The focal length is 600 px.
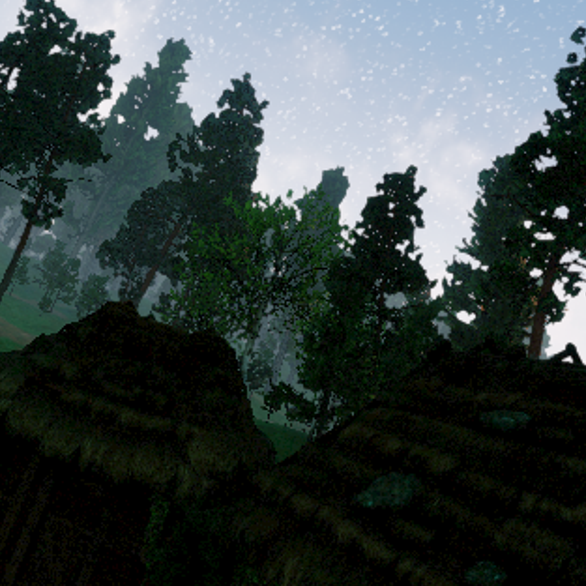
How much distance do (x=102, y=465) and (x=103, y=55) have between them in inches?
2619

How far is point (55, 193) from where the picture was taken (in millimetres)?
67877

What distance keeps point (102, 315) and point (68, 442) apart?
3.38 metres

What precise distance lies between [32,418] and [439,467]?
26.1ft

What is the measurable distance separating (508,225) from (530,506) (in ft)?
230

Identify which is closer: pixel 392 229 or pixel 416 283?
pixel 416 283

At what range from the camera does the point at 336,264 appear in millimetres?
48171

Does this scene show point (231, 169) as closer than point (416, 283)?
No

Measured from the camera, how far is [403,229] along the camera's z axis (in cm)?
5012

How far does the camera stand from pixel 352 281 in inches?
1986

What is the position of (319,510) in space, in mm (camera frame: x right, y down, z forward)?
(383, 3350, 10301)

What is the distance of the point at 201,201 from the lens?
75.0 metres

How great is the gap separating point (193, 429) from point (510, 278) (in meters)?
28.3

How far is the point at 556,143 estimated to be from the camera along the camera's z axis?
35792mm

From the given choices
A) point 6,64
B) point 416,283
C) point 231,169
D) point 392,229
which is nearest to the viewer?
point 416,283

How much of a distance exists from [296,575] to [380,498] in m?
1.62

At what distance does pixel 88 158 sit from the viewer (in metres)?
62.2

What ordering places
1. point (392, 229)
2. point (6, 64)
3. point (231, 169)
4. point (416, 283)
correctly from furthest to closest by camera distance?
1. point (231, 169)
2. point (6, 64)
3. point (392, 229)
4. point (416, 283)

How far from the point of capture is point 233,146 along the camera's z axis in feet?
248

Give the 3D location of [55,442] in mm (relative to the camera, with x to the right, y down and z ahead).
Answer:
(-4763, 2862, 12422)

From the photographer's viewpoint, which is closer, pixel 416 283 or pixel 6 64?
pixel 416 283

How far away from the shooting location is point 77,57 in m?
65.6

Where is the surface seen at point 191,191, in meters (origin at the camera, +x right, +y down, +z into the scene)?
(-12.69, -12.85, 72.76)
